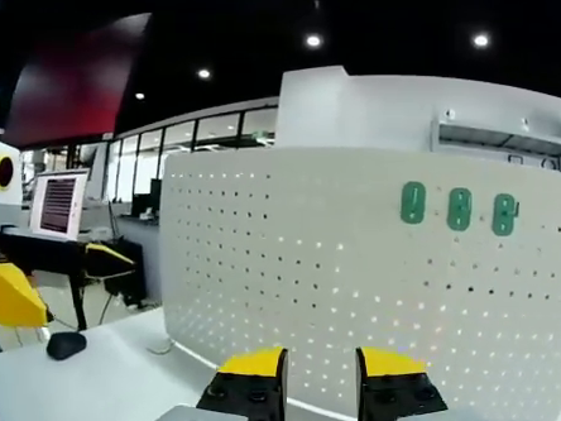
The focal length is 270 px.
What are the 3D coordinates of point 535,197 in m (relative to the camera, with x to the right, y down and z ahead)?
(0.262, -0.018, 0.184)

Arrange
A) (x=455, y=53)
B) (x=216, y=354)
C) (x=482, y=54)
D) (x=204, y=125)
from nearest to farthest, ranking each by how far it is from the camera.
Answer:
1. (x=216, y=354)
2. (x=482, y=54)
3. (x=455, y=53)
4. (x=204, y=125)

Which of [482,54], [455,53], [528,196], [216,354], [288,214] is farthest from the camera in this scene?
[455,53]

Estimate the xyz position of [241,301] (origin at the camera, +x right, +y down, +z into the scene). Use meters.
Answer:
(-0.059, 0.131, 0.372)

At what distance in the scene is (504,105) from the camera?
1.898m

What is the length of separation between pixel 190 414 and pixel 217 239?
346 millimetres

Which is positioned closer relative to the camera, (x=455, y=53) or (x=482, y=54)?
(x=482, y=54)

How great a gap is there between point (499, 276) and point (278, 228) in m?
0.270

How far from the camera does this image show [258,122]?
152.25 inches

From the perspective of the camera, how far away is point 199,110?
4.573 metres

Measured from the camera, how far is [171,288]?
461mm

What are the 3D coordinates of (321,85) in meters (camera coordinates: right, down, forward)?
(0.407, -1.374, 2.673)

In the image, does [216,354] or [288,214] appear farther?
[216,354]

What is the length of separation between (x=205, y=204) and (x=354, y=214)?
232 millimetres

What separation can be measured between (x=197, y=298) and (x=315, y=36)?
2522 mm

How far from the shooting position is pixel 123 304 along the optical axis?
212.6cm

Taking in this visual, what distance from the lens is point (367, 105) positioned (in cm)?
262.9

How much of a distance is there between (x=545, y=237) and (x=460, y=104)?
9.061ft

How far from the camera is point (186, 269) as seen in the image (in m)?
0.434

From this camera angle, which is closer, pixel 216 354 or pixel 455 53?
pixel 216 354

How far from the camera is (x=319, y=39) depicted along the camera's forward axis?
2.166m

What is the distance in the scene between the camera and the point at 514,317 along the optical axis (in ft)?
0.624

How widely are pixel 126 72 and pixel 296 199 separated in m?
0.542
